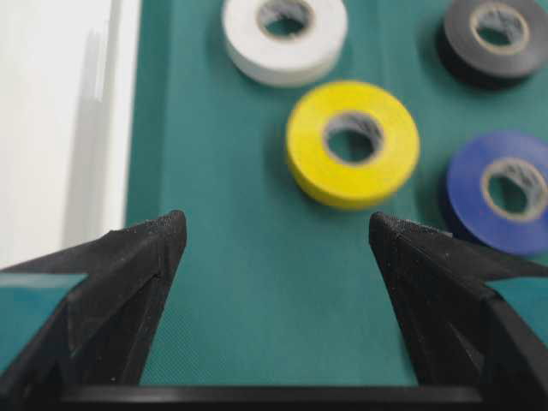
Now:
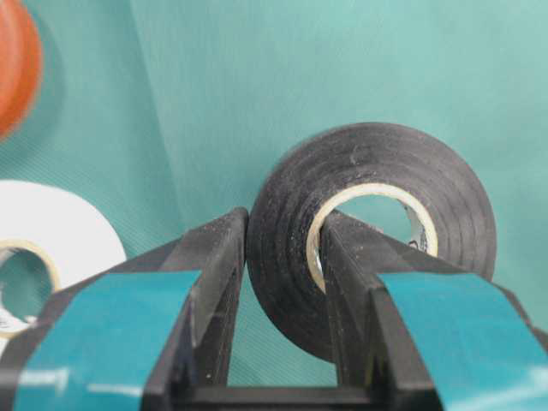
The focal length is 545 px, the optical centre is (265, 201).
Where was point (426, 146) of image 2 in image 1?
out of view
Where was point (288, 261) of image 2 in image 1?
out of view
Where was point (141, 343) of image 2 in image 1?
on the gripper
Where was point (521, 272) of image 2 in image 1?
out of view
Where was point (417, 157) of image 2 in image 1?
out of view
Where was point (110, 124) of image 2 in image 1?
out of view
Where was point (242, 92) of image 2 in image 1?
out of view
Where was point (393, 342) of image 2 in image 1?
on the gripper
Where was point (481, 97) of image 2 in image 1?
out of view
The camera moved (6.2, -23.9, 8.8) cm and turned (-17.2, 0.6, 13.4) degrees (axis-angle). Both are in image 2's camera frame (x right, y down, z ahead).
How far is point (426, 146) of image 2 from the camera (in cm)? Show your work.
Match in image 1: out of view, so can't triangulate
Estimated depth ≈ 13.6 cm
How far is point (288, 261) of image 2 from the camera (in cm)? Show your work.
Match in image 1: out of view, so can't triangulate
Estimated depth ≈ 14.0 cm
